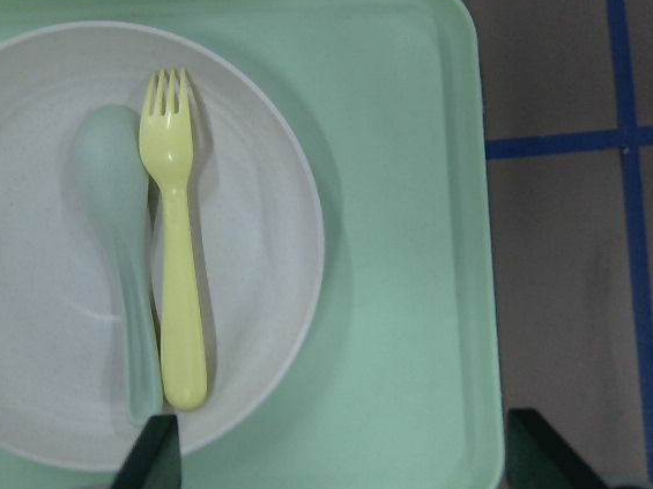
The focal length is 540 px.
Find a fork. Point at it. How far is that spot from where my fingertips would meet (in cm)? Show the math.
Where the fingertips would meet: pixel (339, 423), depth ≈ 16.0 cm
Fork: pixel (167, 154), depth ≈ 24.5 cm
Ahead = object depth - fingertip depth = 24.5 - 16.0 = 8.5 cm
Right of the fingertips ≈ -7.2 cm
Down from the fingertips ≈ -9.3 cm
Total distance = √(ahead² + right² + down²) = √(8.5² + (-7.2)² + (-9.3)²) = 14.5 cm
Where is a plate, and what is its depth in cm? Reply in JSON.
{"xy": [26, 324], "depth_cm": 25.8}
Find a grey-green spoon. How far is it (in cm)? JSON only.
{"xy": [110, 171], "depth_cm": 24.9}
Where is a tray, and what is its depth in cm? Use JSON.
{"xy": [383, 414], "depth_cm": 26.2}
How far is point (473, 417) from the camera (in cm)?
26.2
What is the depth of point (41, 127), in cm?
25.2
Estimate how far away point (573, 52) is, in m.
0.266
